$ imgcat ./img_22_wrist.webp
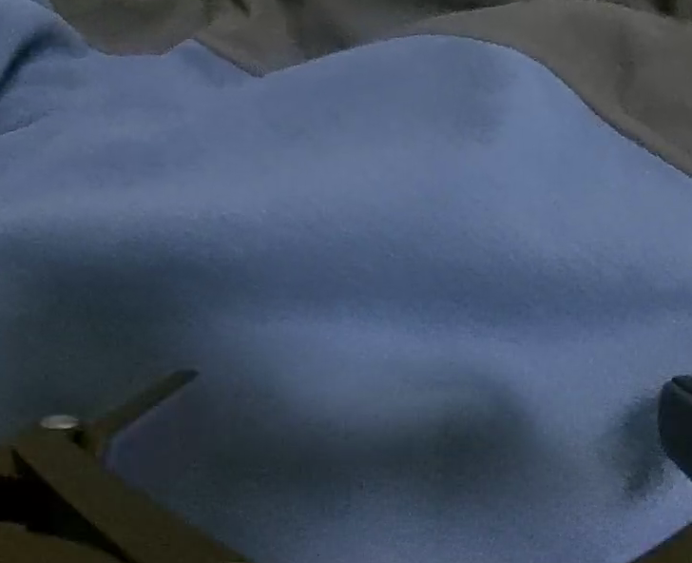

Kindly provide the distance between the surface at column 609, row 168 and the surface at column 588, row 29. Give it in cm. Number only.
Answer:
7.4
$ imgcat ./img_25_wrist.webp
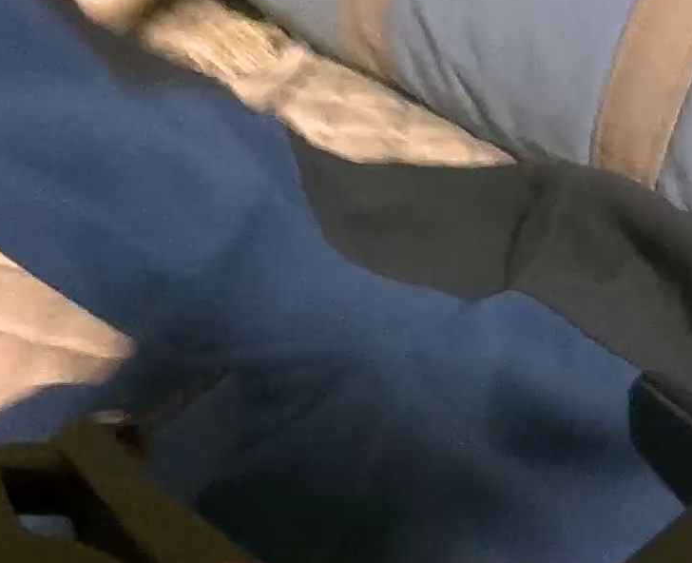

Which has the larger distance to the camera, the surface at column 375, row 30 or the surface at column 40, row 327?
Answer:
surface at column 375, row 30
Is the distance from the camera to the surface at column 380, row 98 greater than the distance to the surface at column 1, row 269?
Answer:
Yes.
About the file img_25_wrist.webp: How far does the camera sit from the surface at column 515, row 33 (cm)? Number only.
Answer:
37.2
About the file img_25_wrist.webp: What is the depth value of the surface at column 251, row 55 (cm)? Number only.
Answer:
45.5
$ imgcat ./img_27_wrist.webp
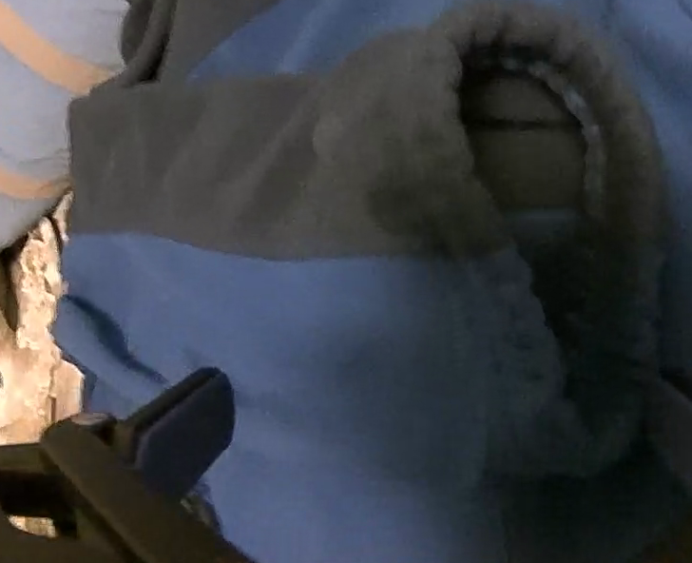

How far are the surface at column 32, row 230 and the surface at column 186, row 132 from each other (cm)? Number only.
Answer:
50.0
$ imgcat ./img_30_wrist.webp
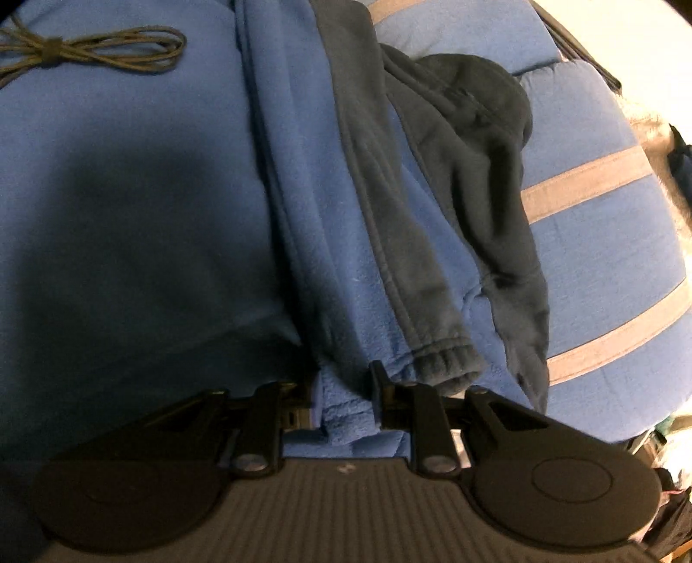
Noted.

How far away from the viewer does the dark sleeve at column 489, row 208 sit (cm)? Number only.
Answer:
34.7
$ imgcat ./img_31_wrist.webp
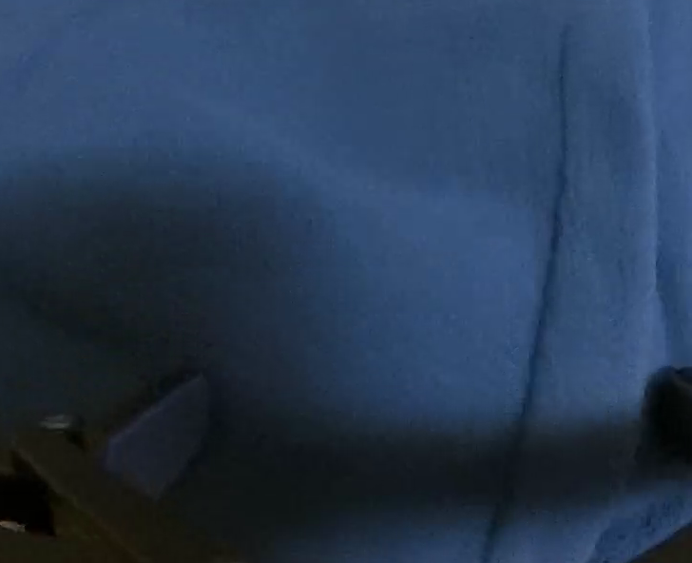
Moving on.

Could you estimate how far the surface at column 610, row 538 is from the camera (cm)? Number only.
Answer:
12.7
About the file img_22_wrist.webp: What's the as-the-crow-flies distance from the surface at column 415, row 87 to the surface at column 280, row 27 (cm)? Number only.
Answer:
10.8
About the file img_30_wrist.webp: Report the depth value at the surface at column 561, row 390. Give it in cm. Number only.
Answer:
37.9
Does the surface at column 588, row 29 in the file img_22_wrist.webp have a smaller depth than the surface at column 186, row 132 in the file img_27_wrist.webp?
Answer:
Yes.
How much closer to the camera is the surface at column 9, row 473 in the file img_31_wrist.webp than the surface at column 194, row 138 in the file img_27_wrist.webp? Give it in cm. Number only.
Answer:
29.5
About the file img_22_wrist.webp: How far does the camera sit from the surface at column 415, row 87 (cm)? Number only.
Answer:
24.5
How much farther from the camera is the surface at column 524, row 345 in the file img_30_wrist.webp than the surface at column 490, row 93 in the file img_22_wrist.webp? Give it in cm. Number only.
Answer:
11.7
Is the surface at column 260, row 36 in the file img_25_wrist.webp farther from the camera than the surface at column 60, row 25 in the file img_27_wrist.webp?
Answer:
No.
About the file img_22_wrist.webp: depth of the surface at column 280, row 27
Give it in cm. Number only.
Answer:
32.3
